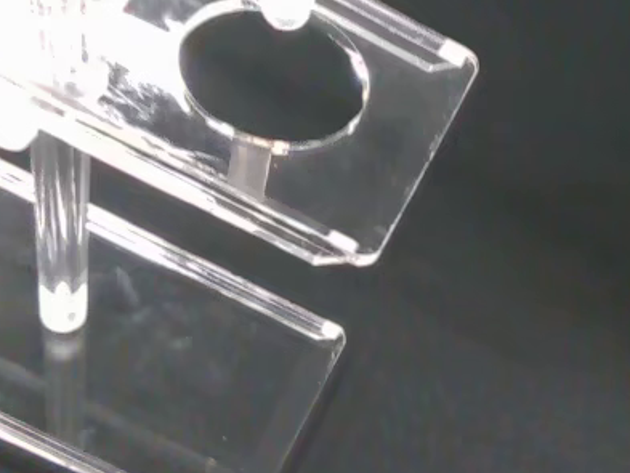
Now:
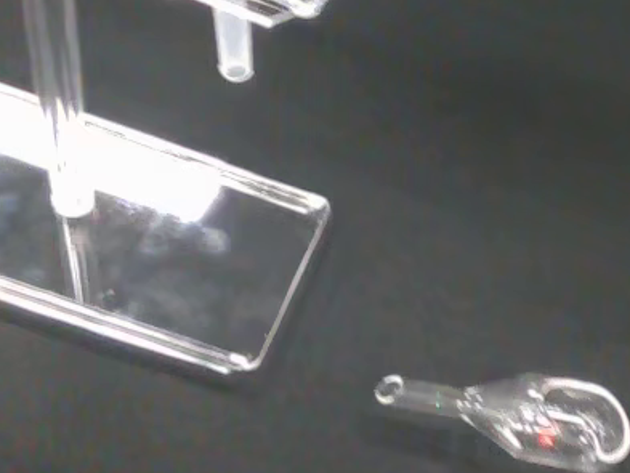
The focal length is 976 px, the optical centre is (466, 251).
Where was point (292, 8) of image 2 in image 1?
[347, 255]
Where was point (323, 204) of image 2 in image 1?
[338, 334]
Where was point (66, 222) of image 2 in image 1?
[53, 337]
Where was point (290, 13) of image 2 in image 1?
[344, 260]
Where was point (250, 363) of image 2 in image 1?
out of view
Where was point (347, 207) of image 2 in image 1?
[367, 333]
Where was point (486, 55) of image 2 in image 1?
[534, 165]
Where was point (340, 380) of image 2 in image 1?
out of view
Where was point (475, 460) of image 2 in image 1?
out of view
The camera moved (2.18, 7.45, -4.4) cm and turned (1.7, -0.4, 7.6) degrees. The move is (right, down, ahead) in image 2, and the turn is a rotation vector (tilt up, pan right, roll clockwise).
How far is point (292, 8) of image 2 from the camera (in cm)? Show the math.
Same point in image 1: (347, 255)
Lens distortion: small
With the camera's turn undone = (347, 255) rotated by (-1.7, 0.4, -7.6) degrees = (357, 299)
Parallax in y = 299 - 8 = 291 px
Pixels from centre = 299 - 251 = 48 px
Depth = (focal length * move down - pixels from centre * move ahead) / parallax = (976 * 7.45 - 48 * (-4.4)) / 291 = (7271.2 - (-211.2)) / 291 = 7482.4 / 291 = 25.7 cm
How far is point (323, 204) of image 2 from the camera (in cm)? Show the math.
Same point in image 1: (338, 334)
Lens distortion: small
With the camera's turn undone = (338, 334) rotated by (-1.7, 0.4, -7.6) degrees = (359, 379)
Parallax in y = 379 - 204 = 175 px
Pixels from centre = 379 - 251 = 128 px
Depth = (focal length * move down - pixels from centre * move ahead) / parallax = (976 * 7.45 - 128 * (-4.4)) / 175 = (7271.2 - (-563.2)) / 175 = 7834.4 / 175 = 44.8 cm
